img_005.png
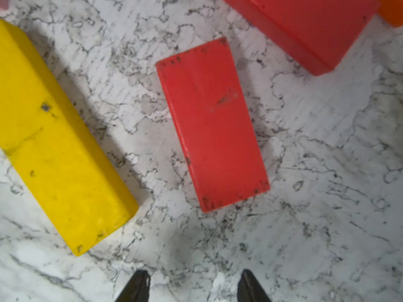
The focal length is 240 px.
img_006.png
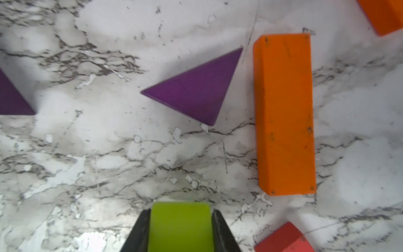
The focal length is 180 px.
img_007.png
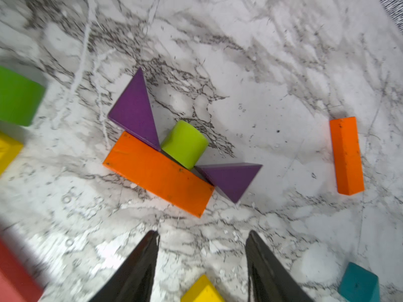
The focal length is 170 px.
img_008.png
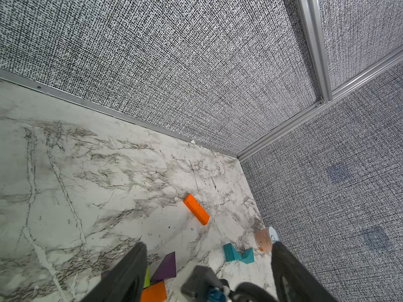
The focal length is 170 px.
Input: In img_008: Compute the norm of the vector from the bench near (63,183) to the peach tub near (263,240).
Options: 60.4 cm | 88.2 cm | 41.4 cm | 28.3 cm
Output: 60.4 cm
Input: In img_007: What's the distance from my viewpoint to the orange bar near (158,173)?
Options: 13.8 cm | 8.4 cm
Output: 13.8 cm
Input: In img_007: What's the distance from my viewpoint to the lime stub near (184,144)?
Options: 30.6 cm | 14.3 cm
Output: 14.3 cm
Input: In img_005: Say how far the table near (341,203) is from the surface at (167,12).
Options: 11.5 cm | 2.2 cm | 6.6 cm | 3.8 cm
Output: 11.5 cm
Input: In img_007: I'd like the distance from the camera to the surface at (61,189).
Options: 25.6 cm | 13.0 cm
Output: 13.0 cm
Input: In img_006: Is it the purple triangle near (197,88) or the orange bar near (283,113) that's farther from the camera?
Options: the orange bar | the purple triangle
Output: the orange bar
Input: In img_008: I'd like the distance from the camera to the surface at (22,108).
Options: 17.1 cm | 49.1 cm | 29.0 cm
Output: 29.0 cm
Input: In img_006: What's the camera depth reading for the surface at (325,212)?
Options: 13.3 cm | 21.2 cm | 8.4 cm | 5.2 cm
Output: 13.3 cm
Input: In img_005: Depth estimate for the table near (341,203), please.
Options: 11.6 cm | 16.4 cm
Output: 11.6 cm
